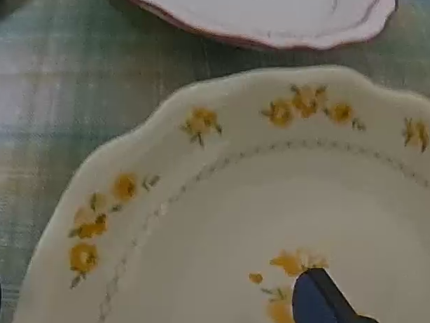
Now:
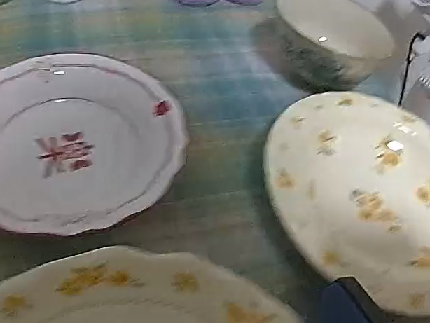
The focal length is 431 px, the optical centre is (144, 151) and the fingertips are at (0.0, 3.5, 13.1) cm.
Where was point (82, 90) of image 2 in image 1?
out of view
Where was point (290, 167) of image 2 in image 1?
out of view
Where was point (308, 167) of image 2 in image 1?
out of view
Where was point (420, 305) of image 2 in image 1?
out of view
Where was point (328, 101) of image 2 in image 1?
out of view
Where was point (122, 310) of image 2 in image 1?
[334, 158]
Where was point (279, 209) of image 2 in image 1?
out of view
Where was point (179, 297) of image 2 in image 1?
[405, 153]
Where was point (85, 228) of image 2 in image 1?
[297, 43]
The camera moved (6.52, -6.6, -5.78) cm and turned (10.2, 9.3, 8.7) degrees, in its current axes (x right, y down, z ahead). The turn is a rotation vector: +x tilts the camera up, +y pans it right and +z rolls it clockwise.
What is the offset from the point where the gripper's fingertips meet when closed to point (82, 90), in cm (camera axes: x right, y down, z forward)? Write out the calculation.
In image 1: out of view, so can't triangulate
Depth by eye ≈ 35.1 cm
Right of the camera = (x - centre x) × depth / focal length = (82 - 144) × 35.1 / 431 = -5.0 cm
Down from the camera = (y - centre y) × depth / focal length = (90 - 151) × 35.1 / 431 = -5.0 cm
From the fingertips = (right, down, depth) - fingertips = (-5.0, -5.0, 35.1) - (0.0, 3.5, 13.1) = (-5.0, -8.5, 22.0) cm
Between the fingers? no
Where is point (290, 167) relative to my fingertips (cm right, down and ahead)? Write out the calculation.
In image 1: out of view, so can't triangulate
Depth by eye ≈ 28.5 cm
Right of the camera ≈ 10.1 cm
Down from the camera ≈ 1.1 cm
From the fingertips = (right, down, depth) - fingertips = (10.1, 1.1, 28.5) - (0.0, 3.5, 13.1) = (10.1, -2.4, 15.4) cm
Between the fingers? no
